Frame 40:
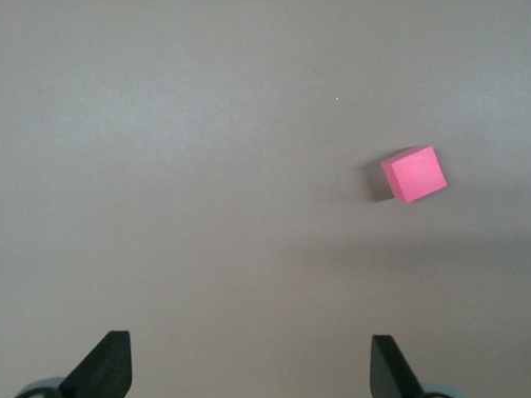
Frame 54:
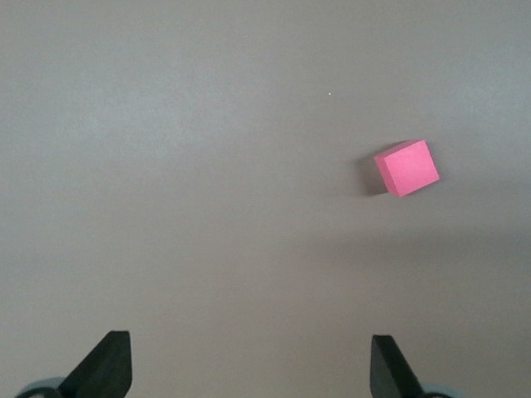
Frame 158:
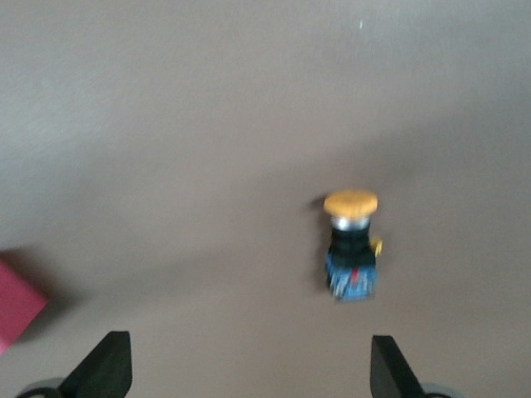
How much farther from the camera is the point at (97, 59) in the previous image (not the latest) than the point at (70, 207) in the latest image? 29.6 centimetres.
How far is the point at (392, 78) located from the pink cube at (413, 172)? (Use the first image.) 14.7 centimetres.
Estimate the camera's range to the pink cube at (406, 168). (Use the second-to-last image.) 54.5 centimetres.
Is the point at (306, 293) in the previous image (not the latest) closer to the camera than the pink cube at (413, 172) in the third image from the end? No.
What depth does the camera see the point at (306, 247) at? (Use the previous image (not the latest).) 62.7 centimetres.
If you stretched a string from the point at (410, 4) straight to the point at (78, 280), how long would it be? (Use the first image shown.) 64.9 centimetres.
